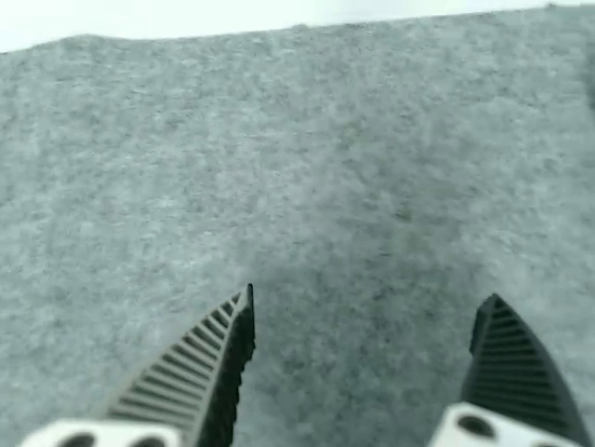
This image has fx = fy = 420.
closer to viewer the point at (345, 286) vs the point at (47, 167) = the point at (345, 286)
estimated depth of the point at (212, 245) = 169 millimetres
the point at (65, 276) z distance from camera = 164 millimetres
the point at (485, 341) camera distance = 99 millimetres
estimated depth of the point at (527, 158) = 182 millimetres
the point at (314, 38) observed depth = 214 millimetres
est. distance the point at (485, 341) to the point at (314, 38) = 171 millimetres
